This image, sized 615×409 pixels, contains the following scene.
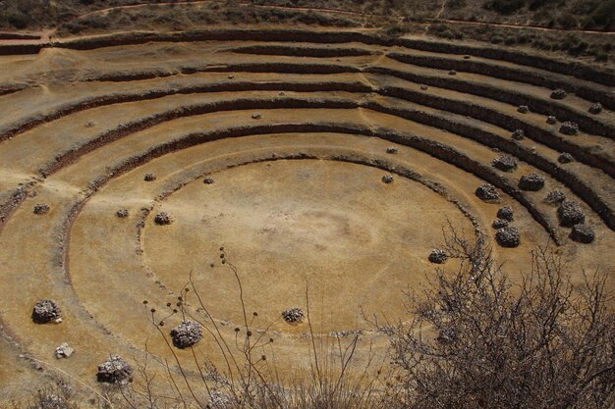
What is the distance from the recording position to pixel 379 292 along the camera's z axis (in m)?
31.0

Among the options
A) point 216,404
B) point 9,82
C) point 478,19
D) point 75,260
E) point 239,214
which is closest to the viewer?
point 216,404

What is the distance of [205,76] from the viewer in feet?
172

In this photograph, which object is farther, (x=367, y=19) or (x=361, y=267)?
(x=367, y=19)

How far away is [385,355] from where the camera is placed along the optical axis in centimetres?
2459

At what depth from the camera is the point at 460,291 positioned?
1639cm

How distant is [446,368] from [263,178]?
90.7ft

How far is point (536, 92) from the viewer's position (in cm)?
4784

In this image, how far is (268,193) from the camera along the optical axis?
39812mm

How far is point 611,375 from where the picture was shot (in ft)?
44.6

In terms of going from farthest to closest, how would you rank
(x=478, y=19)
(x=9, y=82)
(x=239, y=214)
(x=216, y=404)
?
(x=478, y=19) → (x=9, y=82) → (x=239, y=214) → (x=216, y=404)

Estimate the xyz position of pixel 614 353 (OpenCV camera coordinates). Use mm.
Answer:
(7331, 3566, 13445)

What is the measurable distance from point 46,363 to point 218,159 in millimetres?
23156

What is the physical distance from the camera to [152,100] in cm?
4838

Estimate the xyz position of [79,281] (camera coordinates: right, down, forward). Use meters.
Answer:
(-12.03, 4.04, 29.66)

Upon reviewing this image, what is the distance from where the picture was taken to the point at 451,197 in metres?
39.2

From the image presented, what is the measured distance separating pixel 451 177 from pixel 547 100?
12.0m

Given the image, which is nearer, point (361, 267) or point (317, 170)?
point (361, 267)

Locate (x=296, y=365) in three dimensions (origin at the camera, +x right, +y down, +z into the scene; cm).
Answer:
(-49, 694, 2427)

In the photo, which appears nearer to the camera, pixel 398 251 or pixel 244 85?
pixel 398 251

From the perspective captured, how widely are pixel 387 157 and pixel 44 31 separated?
36.3 m

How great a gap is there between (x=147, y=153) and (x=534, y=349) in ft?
110

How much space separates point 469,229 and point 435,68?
76.1 ft
